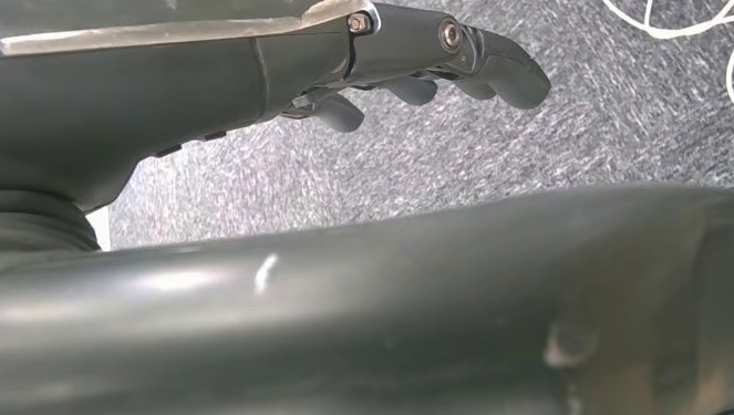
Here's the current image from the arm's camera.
1. What's the distance to the point at [190, 225] from the camera position? I need it in mm.
1377
2. What distance separates the point at [421, 198] from the point at [626, 42]? I need it in mm.
398
3. nearer the camera? the point at [626, 42] or the point at [422, 145]
point at [626, 42]
